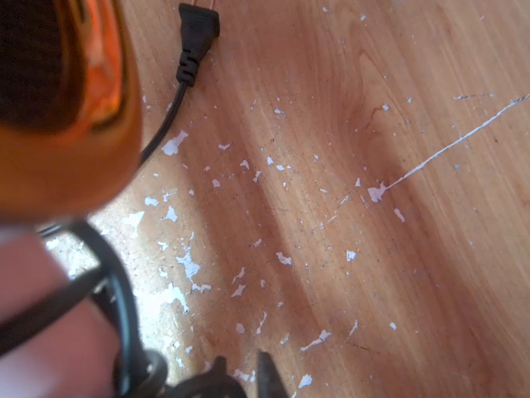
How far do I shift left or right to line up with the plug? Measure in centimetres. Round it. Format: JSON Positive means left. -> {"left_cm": 3}
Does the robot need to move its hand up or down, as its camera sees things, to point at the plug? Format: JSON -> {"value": "up"}
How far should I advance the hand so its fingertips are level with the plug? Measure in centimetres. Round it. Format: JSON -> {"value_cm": 14}
